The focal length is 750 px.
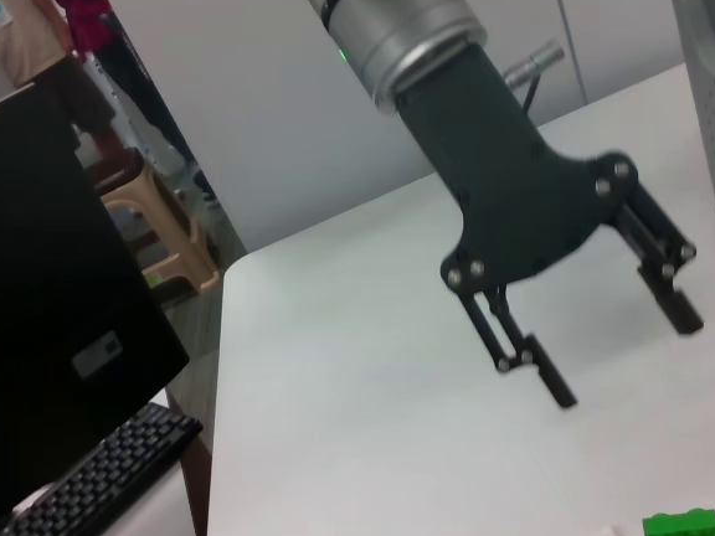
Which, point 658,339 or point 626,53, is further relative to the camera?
point 626,53

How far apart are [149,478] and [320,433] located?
1.456 ft

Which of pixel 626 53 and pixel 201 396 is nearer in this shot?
pixel 626 53

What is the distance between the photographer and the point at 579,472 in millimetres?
390

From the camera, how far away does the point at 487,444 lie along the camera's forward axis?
16.93 inches

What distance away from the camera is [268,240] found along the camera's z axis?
815 millimetres

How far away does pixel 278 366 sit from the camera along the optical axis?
1.906 feet

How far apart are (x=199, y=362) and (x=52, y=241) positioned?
1.34 m

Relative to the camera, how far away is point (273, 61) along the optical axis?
0.72 meters

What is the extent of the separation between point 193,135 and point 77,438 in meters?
0.34

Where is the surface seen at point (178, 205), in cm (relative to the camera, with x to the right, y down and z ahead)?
(-57.4, -20.1, 242.3)

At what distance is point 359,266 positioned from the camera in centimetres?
66.2

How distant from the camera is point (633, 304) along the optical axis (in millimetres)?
480

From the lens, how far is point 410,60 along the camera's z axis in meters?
0.32

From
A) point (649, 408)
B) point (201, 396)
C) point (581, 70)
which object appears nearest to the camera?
point (649, 408)

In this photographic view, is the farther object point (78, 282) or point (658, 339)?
point (78, 282)

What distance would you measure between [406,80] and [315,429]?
0.26m

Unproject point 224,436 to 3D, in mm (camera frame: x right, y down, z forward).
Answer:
(-94, 119, 536)

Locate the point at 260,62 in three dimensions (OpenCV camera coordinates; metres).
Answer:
(-0.093, -0.196, 0.721)

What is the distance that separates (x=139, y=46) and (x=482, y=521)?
0.53 m

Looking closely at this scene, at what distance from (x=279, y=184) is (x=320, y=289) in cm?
17.6

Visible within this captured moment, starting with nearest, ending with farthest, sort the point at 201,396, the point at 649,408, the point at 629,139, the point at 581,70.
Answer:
1. the point at 649,408
2. the point at 629,139
3. the point at 581,70
4. the point at 201,396

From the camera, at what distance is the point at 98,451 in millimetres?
909
